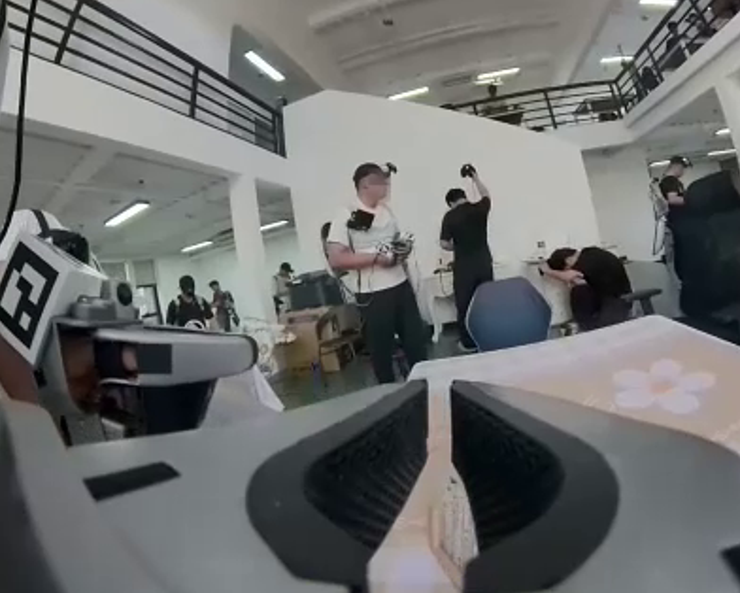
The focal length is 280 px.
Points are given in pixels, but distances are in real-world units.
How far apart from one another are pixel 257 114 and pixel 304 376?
3.576m

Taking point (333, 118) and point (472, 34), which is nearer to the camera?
point (333, 118)

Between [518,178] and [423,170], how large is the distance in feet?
3.747

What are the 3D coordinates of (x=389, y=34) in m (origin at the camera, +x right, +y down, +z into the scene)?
(0.140, -5.615, 4.702)

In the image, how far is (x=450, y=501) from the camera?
1.007 feet

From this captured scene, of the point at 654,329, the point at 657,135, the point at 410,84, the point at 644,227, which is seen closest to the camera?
the point at 654,329

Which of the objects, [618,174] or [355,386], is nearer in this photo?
[355,386]

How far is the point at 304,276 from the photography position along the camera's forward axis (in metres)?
3.398

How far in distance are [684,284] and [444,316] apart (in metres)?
2.500

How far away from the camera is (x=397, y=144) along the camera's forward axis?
3.261 metres

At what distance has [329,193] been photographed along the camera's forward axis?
3.799 meters

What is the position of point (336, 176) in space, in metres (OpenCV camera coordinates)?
(-0.491, -1.600, 3.703)

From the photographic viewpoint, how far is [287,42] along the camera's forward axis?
13.610 feet

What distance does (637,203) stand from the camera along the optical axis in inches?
148.78

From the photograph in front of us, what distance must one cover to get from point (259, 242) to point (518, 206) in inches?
122.57

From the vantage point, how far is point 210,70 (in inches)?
106.92

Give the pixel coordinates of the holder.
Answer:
[450,516]

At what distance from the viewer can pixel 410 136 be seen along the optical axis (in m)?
3.172
